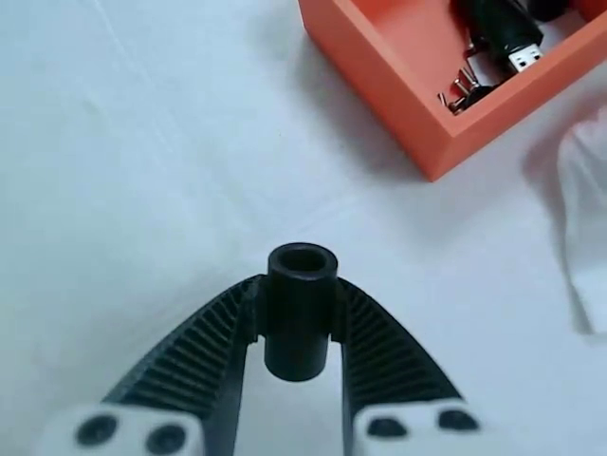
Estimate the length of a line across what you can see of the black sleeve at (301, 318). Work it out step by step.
True size ~ 4.3 cm
Opposite edges: (300, 381), (303, 244)
Size in the image = sqrt((303 - 300)**2 + (381 - 244)**2) = 137 px
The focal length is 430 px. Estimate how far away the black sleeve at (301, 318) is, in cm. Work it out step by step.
Depth = focal length * true size / size in the image = 430 * 4.3 / 137 = 13.5 cm
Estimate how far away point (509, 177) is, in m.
0.19
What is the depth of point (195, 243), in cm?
20.1
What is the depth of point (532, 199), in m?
0.18
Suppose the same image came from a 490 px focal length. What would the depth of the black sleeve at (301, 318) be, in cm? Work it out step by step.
Depth = focal length * true size / size in the image = 490 * 4.3 / 137 = 15.4 cm
